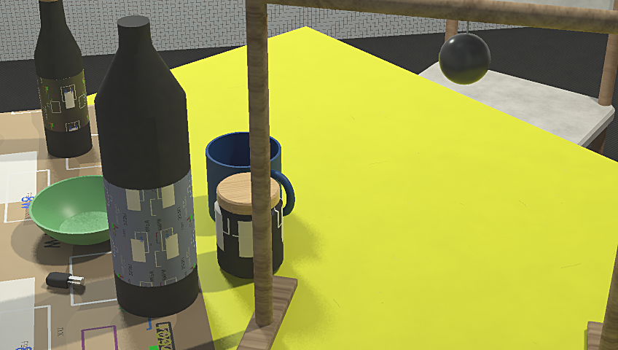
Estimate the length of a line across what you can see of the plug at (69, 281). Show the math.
Physical span: about 4.2 cm
Edges: (46, 278), (83, 283)
Span in the image = sqrt((83 - 46)^2 + (283 - 278)^2) = 37 px
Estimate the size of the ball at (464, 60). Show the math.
Physical span: about 4.2 cm
Edges: (464, 33), (464, 84)
Span in the image = 84 - 33 = 51 px
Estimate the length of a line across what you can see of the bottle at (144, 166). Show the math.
Physical span: about 8.5 cm
Edges: (102, 169), (190, 163)
Span in the image = sqrt((190 - 102)^2 + (169 - 163)^2) = 88 px
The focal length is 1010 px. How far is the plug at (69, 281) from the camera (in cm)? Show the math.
Depth = focal length * physical span / span in the image = 1010 * 4.2 / 37 = 114.6 cm
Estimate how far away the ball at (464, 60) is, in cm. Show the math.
Depth = focal length * physical span / span in the image = 1010 * 4.2 / 51 = 83.2 cm
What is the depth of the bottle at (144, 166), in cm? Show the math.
Depth = focal length * physical span / span in the image = 1010 * 8.5 / 88 = 97.6 cm
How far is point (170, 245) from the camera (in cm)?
101.4
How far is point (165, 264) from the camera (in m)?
1.021
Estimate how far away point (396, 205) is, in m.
1.244
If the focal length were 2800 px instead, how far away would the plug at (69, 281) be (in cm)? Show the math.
Depth = focal length * physical span / span in the image = 2800 * 4.2 / 37 = 317.8 cm
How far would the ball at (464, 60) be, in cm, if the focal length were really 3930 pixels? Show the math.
Depth = focal length * physical span / span in the image = 3930 * 4.2 / 51 = 323.6 cm
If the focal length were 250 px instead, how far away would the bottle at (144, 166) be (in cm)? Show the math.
Depth = focal length * physical span / span in the image = 250 * 8.5 / 88 = 24.1 cm
